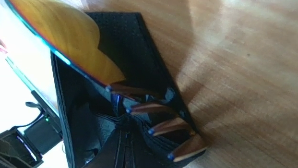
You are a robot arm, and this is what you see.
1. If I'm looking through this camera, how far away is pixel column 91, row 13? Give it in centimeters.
Estimated at 9.6 centimeters.
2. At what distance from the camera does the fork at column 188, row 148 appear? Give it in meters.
Close to 0.094 meters.
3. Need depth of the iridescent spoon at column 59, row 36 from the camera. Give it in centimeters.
It's about 8.6 centimeters away.
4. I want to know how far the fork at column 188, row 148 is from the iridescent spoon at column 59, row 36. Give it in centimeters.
They're about 5.0 centimeters apart.
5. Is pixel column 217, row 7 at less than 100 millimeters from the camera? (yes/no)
Yes.
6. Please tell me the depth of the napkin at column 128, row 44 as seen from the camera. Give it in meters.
The napkin at column 128, row 44 sits about 0.088 meters away.
